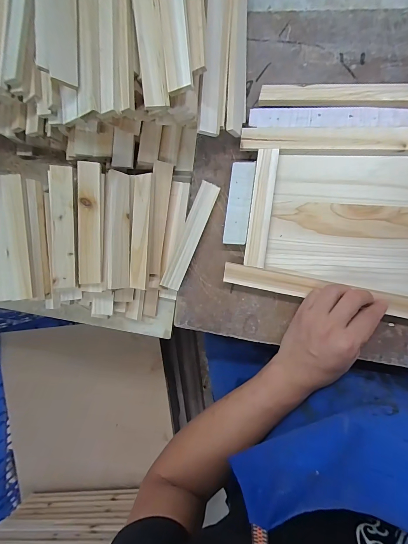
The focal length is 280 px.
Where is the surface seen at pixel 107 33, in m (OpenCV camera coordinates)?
(-0.105, -0.262, 0.304)

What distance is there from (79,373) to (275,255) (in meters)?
1.028

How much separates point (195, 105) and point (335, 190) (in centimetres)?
20.5

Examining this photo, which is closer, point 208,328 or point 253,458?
point 253,458

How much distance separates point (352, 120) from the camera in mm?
349

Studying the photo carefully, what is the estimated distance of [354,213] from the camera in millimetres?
356

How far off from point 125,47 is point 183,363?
88.2cm

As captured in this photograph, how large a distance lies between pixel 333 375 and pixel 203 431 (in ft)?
0.589

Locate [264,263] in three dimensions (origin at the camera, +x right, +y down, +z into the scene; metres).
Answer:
(0.082, -0.011, 0.374)

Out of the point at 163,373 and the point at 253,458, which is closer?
the point at 253,458

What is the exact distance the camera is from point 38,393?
3.197ft

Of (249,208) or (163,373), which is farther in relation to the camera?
(163,373)

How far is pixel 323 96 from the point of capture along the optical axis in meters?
0.350

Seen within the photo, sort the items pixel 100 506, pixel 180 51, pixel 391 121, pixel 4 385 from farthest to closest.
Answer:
pixel 4 385
pixel 100 506
pixel 391 121
pixel 180 51

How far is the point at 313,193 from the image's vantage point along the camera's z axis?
0.366 metres

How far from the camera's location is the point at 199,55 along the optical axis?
0.968 feet

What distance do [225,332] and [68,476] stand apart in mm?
1046

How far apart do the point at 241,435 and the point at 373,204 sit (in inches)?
13.22

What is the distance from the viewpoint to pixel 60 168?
0.356 m

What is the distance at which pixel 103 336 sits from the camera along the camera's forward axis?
1.157 meters

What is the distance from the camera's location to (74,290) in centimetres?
36.8

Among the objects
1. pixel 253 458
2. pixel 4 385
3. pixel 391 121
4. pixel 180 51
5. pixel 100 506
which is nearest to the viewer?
pixel 253 458

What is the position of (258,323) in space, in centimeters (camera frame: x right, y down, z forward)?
(7.7, 7.3, 39.2)
